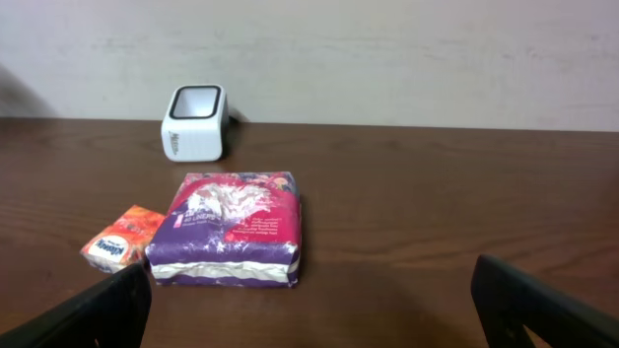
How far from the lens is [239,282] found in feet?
0.93

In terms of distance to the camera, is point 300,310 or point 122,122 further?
point 122,122

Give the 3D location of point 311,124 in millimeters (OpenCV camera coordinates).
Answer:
(4, -93, 603)

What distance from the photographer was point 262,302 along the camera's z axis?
28.0 cm

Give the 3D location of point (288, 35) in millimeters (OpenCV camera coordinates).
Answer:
(-35, -228, 526)

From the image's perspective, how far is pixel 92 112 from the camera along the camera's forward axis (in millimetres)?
627

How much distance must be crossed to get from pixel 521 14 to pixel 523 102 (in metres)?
0.15

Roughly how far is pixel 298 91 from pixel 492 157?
336 mm

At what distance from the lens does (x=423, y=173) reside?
1.506ft

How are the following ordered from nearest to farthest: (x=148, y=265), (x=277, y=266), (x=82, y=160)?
(x=277, y=266) → (x=148, y=265) → (x=82, y=160)

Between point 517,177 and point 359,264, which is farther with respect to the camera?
point 517,177

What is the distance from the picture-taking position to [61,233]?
13.88 inches

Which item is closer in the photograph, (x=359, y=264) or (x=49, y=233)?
(x=359, y=264)

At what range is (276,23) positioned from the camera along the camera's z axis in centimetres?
51.7

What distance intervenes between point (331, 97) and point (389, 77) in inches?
4.14

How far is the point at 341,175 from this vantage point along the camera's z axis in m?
0.46

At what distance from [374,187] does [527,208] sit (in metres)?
0.19

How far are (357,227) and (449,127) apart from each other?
0.34 metres

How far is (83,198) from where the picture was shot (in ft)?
1.34

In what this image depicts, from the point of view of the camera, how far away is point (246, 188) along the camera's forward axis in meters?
0.32

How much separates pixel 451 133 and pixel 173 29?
0.51 metres

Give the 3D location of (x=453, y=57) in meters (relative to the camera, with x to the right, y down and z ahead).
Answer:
(0.237, -0.191, 0.526)

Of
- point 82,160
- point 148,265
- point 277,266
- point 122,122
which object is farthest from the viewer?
point 122,122
